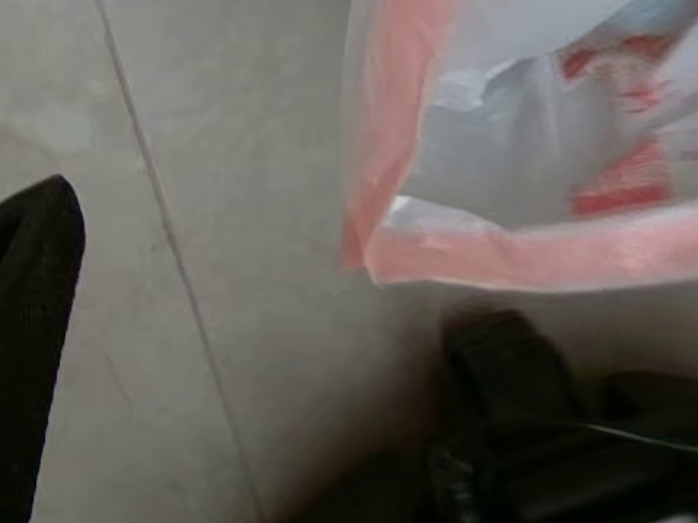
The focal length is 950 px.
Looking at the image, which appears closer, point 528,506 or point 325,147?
point 528,506

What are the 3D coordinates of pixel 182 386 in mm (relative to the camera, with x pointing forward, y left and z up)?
(687, 121, -90)

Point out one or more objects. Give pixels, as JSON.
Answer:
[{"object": "bag", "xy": [691, 29]}]

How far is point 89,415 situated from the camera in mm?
682

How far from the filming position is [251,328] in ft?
2.223

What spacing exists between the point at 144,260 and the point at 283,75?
0.511 feet

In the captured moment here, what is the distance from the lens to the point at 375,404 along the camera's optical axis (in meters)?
0.726

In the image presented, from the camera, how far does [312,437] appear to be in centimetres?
72.8

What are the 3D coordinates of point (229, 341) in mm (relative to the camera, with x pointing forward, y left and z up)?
(678, 86, -57)

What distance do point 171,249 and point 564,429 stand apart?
281mm

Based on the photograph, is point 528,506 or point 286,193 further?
point 286,193

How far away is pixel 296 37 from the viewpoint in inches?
23.14

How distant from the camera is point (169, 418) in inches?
27.44

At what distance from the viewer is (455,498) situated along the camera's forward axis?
494mm

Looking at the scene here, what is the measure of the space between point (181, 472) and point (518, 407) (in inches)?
10.96

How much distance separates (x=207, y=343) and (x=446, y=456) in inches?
9.36

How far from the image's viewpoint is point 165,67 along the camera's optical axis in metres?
0.577
